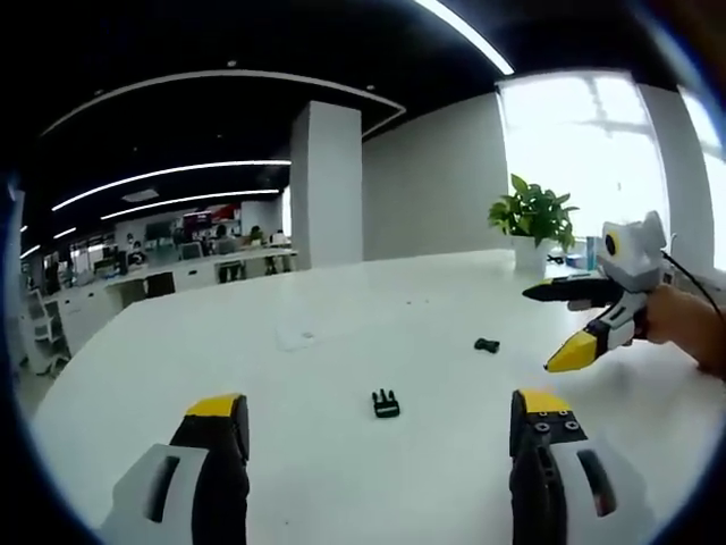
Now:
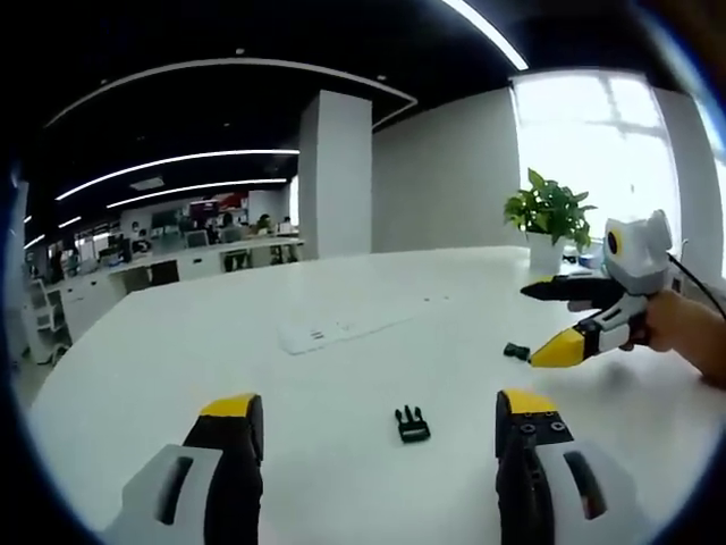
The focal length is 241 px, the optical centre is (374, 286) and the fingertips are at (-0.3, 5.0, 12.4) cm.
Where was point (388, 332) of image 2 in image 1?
[373, 331]
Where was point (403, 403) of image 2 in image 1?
[383, 393]
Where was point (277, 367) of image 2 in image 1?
[269, 369]
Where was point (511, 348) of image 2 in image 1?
[481, 342]
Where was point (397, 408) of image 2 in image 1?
[376, 397]
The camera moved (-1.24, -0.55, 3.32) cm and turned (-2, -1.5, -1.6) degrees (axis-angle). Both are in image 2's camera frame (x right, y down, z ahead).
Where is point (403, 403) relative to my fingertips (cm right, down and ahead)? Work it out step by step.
Same point in image 1: (383, 393)
Lens distortion: too large to triangulate
Depth by eye ≈ 16.5 cm
Right of the camera ≈ 2.2 cm
Down from the camera ≈ 8.8 cm
Offset = (right, down, depth) - fingertips = (2.2, 8.8, 16.5) - (-0.3, 5.0, 12.4) = (2.5, 3.8, 4.1) cm
Between the fingers? no
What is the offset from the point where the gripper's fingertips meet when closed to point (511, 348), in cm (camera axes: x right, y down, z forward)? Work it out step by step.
Same point in image 1: (481, 342)
Lens distortion: too large to triangulate
Depth by eye ≈ 22.3 cm
Right of the camera ≈ 14.7 cm
Down from the camera ≈ 6.7 cm
Offset = (right, down, depth) - fingertips = (14.7, 6.7, 22.3) - (-0.3, 5.0, 12.4) = (15.0, 1.7, 9.9) cm
Between the fingers? no
